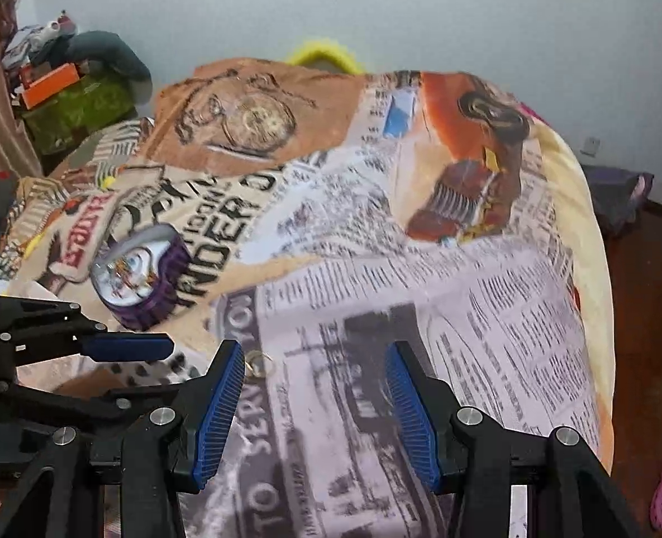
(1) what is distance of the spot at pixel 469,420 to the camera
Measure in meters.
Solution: Estimated at 0.075 m.
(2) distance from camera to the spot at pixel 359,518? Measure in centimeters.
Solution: 14.1 cm.
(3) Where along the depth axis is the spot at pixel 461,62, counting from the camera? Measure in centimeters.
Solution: 109.6 cm, roughly.
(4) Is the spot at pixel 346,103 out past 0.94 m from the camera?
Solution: no
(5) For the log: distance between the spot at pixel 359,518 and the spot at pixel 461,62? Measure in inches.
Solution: Roughly 55.7 in in a straight line.
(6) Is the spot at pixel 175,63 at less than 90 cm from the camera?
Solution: no
